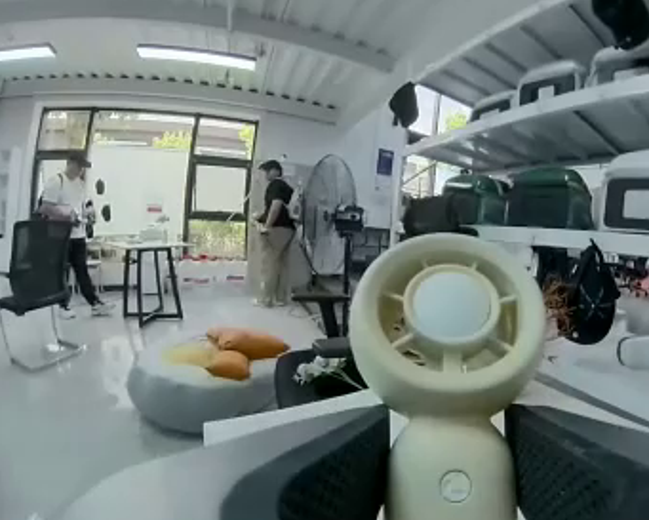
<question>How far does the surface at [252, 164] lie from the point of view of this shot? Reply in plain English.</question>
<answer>Roughly 4339 mm from the viewpoint.</answer>
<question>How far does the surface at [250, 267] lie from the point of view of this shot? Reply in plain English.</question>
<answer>Roughly 4171 mm from the viewpoint.</answer>
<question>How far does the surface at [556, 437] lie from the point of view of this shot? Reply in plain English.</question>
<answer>Roughly 50 mm from the viewpoint.</answer>
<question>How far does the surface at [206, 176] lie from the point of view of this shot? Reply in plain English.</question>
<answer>Roughly 4317 mm from the viewpoint.</answer>
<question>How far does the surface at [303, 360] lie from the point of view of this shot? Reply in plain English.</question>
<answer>Roughly 1121 mm from the viewpoint.</answer>
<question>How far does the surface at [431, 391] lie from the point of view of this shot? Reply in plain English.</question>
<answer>Roughly 74 mm from the viewpoint.</answer>
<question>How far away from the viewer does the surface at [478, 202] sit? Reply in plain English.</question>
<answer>Around 1060 mm.</answer>
